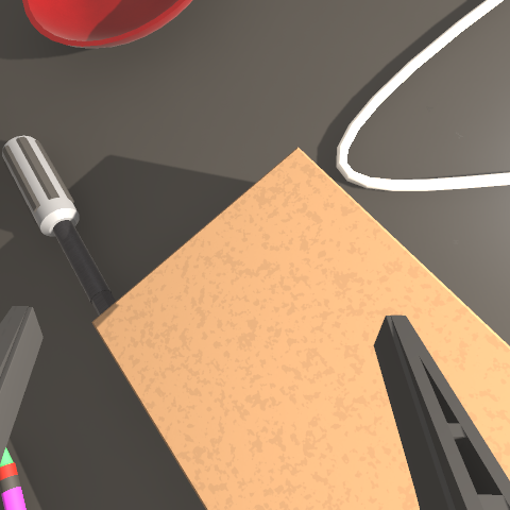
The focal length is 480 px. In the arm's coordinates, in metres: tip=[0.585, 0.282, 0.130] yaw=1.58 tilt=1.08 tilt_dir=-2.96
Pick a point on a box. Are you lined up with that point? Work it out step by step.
Box: at (303, 364)
Going straight down, the gripper lands at: (257, 351)
Offset right in the image ≈ 0.014 m
Offset up in the image ≈ -0.004 m
Image right, in the arm's axes = (cos(yaw), sin(yaw)) = (cos(1.58), sin(1.58)) = (-0.009, 1.000)
Image up, in the arm's axes = (-sin(yaw), cos(yaw)) = (-1.000, -0.009)
Move = offset right × image right + offset up × image up = 0.014 × (-0.009, 1.000) + (-0.004) × (-1.000, -0.009) = (0.004, 0.014) m
Goal = tip + move = (0.585, 0.282) + (0.004, 0.014) = (0.589, 0.296) m
Distance to move = √(0.004² + 0.014²) = 0.015 m
Lined up (within 0.02 m)? 0.015 < 0.02, so yes
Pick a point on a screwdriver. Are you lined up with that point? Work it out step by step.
Screwdriver: at (54, 211)
Going straight down, the gripper lands at: (257, 351)
Offset right in the image ≈ -0.096 m
Offset up in the image ≈ 0.065 m
Image right, in the arm's axes = (cos(yaw), sin(yaw)) = (cos(1.58), sin(1.58)) = (-0.009, 1.000)
Image up, in the arm's axes = (-sin(yaw), cos(yaw)) = (-1.000, -0.009)
Move = offset right × image right + offset up × image up = -0.096 × (-0.009, 1.000) + 0.065 × (-1.000, -0.009) = (-0.064, -0.097) m
Goal = tip + move = (0.585, 0.282) + (-0.064, -0.097) = (0.521, 0.185) m
Distance to move = √((-0.064)² + (-0.097)²) = 0.116 m
Lined up (within 0.02 m)? 0.116 ≥ 0.02, so no
